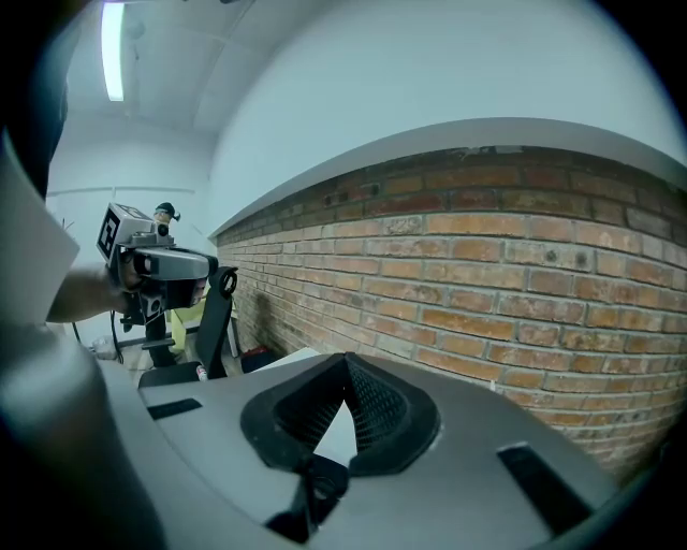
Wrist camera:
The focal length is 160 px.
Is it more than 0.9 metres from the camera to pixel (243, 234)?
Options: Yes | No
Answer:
Yes
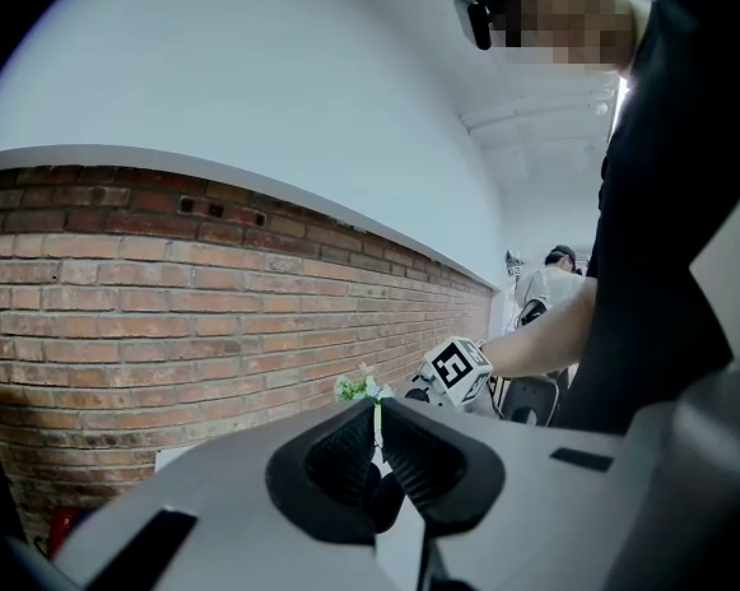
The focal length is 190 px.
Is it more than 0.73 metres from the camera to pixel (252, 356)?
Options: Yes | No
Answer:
No
